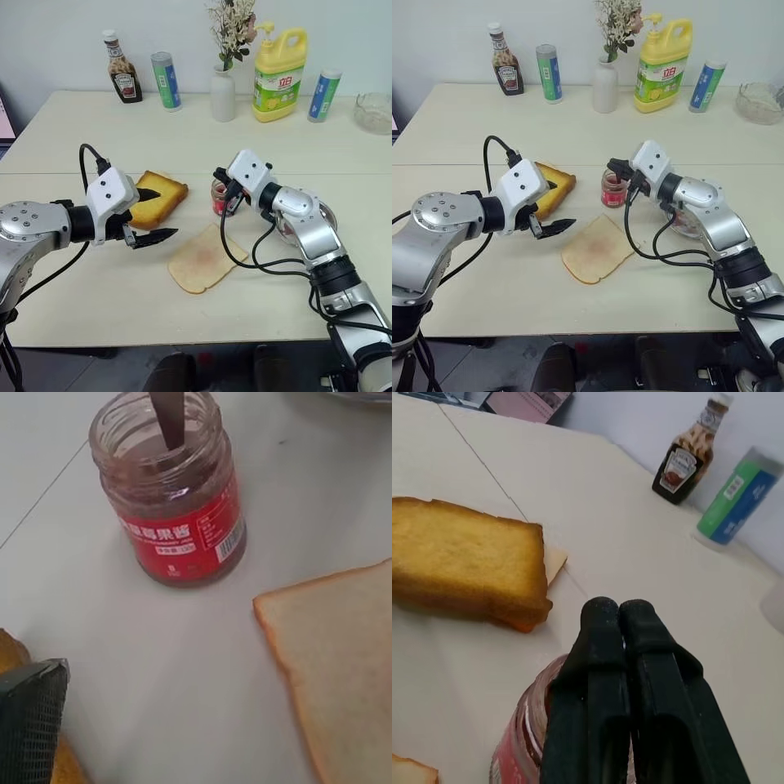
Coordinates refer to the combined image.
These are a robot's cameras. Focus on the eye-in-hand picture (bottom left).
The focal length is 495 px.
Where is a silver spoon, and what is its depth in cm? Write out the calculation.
Position in the image: (167, 406)
Endpoints: (153, 404), (185, 401)
Size in pixels = sqrt((185 - 153)**2 + (404 - 401)**2) = 32 px
Physical size ~ 1.2 cm
Depth = focal length * physical size / size in pixels = 495 * 1.2 / 32 = 18.6 cm
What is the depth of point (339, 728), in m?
0.190
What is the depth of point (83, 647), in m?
0.249
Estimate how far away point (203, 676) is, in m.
0.226
